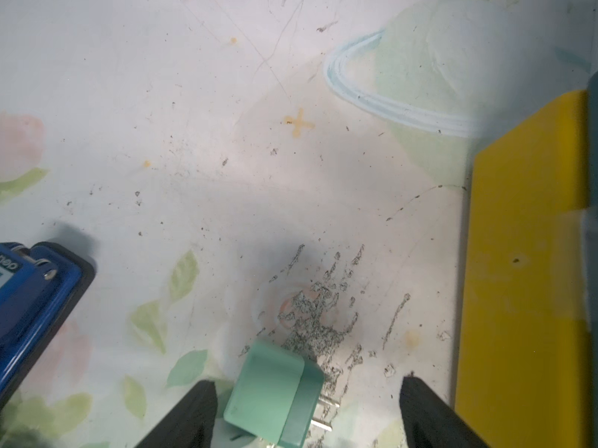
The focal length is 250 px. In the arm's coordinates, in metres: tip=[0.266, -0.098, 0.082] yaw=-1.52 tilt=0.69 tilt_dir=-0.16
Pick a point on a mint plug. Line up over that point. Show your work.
Mint plug: at (271, 391)
Where the gripper would land: (289, 344)
Error right in the picture ≈ -0.012 m
Error up in the picture ≈ -0.018 m
Picture right, in the arm's axes = (cos(yaw), sin(yaw)) = (cos(-1.52), sin(-1.52)) = (0.051, -0.999)
Picture up, in the arm's axes = (-sin(yaw), cos(yaw)) = (0.999, 0.051)
Move = error right × picture right + error up × picture up = -0.012 × (0.051, -0.999) + (-0.018) × (0.999, 0.051) = (-0.019, 0.011) m
New position = tip + move = (0.266, -0.098) + (-0.019, 0.011) = (0.247, -0.087) m
Length of the move = √((-0.019)² + 0.011²) = 0.022 m
Lined up before moving (within 0.02 m)? 0.022 ≥ 0.02, so no
